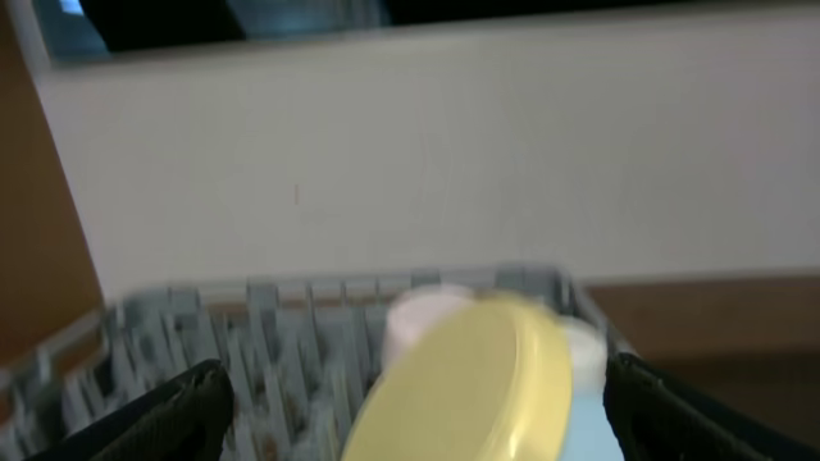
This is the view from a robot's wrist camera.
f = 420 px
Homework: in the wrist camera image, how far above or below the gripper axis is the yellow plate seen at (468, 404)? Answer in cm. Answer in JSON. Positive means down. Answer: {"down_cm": 10.1}
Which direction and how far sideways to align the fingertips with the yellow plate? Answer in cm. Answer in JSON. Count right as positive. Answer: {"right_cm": 2.9}
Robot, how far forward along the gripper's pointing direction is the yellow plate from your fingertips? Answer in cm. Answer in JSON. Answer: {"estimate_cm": 8.2}
